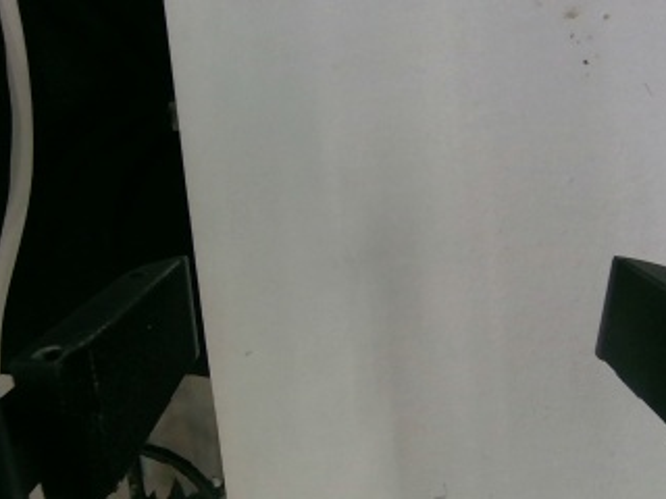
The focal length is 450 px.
range to the point at x=639, y=65 ... 18.9 cm
farther item, the point at x=646, y=290 vs the point at x=325, y=402 ... the point at x=325, y=402
range to the point at x=579, y=177 ... 19.3 cm
viewer distance to the point at x=138, y=256 ... 32.2 cm
the point at x=3, y=287 depth estimate ... 29.2 cm
distance camera to the point at x=90, y=67 ... 34.0 cm
